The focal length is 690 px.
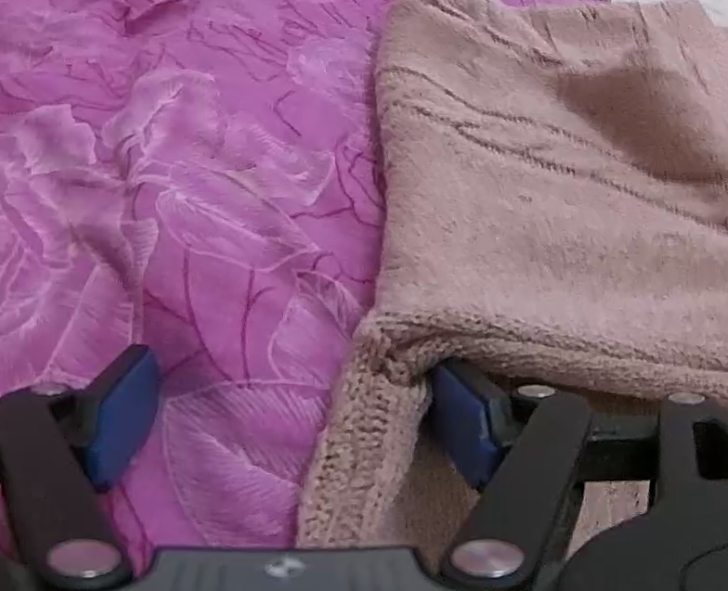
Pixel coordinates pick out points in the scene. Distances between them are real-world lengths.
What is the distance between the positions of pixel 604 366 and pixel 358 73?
15.7cm

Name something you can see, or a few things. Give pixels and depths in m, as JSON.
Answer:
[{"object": "dusty-pink knitted cardigan", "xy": [693, 214], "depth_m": 0.200}]

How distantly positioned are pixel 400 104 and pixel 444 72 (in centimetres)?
3.2

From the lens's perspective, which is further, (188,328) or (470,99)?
(470,99)

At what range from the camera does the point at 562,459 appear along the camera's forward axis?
3.31 inches

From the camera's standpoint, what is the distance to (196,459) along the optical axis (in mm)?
149

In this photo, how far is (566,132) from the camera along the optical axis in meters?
0.226

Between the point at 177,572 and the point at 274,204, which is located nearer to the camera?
the point at 177,572

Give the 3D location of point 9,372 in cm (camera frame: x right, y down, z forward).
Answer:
(-8.7, 2.2, 15.6)

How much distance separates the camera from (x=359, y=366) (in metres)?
0.154

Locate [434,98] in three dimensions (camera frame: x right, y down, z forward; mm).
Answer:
(25, -67, 231)

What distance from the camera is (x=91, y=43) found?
0.836 ft

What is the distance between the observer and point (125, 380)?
0.115 m

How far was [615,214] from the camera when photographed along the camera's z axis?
0.652 feet

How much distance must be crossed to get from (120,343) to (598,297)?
0.120 meters

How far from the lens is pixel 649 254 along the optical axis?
186 mm

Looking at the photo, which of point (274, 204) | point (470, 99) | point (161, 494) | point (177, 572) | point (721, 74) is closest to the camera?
point (177, 572)

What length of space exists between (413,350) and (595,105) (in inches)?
5.22
